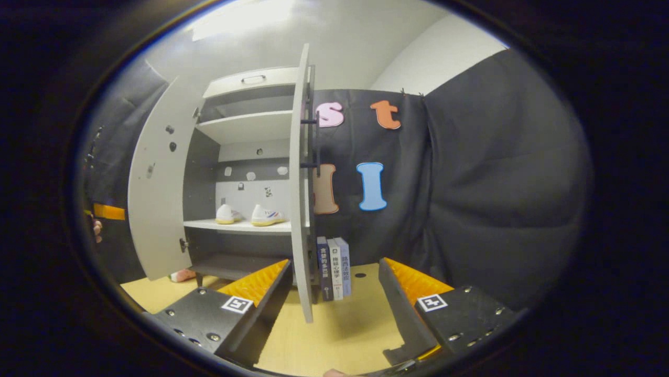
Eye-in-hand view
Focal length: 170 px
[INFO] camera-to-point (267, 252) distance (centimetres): 78.5
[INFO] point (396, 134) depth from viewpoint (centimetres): 103.7
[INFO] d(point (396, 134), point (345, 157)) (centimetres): 41.2
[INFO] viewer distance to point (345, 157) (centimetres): 100.6
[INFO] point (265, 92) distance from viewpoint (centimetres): 61.1
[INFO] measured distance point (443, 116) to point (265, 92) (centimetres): 110.8
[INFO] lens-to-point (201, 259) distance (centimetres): 49.4
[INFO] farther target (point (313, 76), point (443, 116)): point (443, 116)
